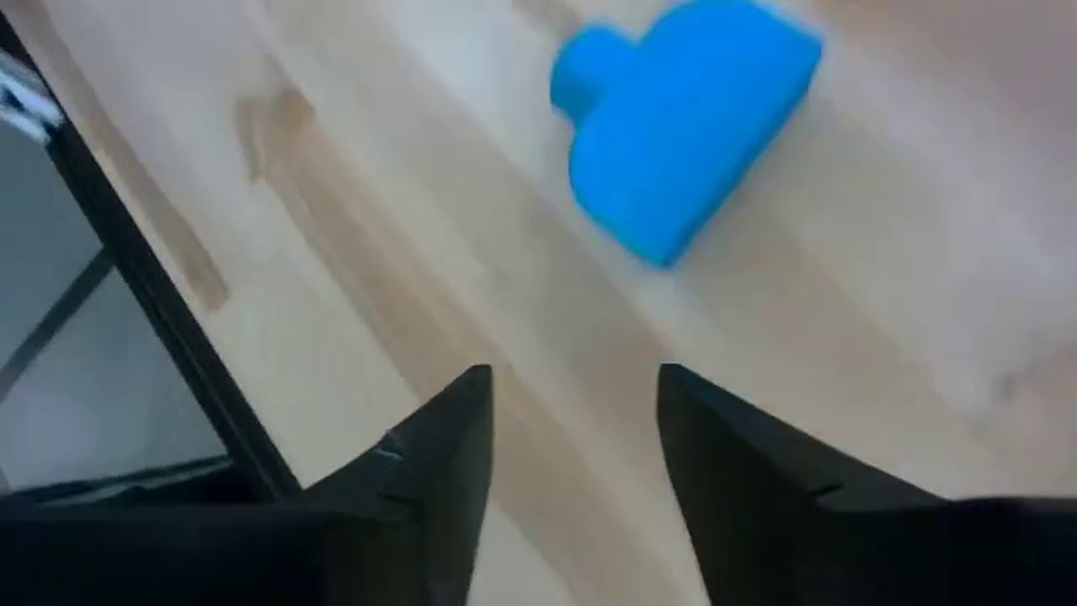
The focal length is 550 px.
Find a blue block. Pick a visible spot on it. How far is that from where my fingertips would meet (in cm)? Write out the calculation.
Where the fingertips would meet: at (589, 391), depth ~ 10.9 cm
Blue block: at (679, 101), depth ~ 13.1 cm
Ahead = object depth - fingertip depth = 13.1 - 10.9 = 2.2 cm
Right of the fingertips ~ 2.4 cm
Down from the fingertips ~ -6.6 cm
Total distance = sqrt(ahead**2 + right**2 + down**2) = sqrt(2.2**2 + 2.4**2 + (-6.6)**2) = 7.4 cm
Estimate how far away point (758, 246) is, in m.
0.154
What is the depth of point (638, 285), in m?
0.165
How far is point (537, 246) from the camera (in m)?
0.175
